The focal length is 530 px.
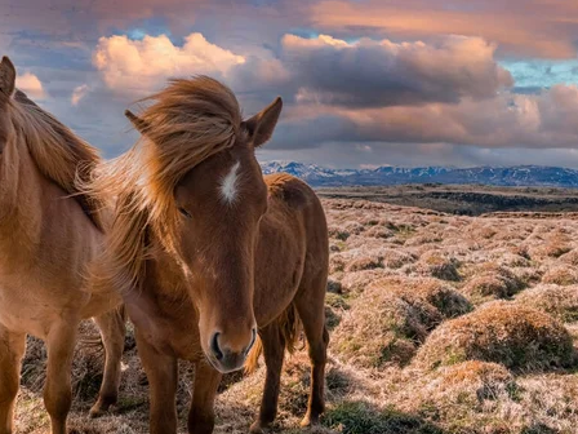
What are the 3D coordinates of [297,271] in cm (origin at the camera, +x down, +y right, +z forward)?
(53, 8, 515)

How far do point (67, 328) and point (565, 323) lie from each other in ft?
25.9

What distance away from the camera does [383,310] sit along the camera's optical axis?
8.33 m

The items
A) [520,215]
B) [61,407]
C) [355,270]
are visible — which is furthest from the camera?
[520,215]

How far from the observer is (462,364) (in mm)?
6393

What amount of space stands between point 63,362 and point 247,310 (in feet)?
8.03

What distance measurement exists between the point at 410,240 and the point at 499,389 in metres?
15.9

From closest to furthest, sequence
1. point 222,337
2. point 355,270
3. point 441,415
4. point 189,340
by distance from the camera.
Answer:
point 222,337
point 189,340
point 441,415
point 355,270

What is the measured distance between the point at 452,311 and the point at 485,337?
7.00 feet

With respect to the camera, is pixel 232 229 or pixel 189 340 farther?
pixel 189 340

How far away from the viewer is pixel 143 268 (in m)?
3.74

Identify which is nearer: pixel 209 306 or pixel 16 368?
pixel 209 306

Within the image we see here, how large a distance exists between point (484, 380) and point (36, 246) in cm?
480

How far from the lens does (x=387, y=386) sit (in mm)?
6614

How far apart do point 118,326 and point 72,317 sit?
1782mm

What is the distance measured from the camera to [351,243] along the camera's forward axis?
20.1 meters

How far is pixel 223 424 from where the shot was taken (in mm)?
5571

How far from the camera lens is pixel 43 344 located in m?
7.35

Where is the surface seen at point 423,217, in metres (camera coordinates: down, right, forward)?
(0.04, 8.50, 33.83)

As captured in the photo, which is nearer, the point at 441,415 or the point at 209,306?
the point at 209,306

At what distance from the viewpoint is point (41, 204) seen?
437 centimetres

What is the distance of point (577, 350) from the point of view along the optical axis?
738cm

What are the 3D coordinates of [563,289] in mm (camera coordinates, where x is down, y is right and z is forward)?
(1398, 5256, 10311)
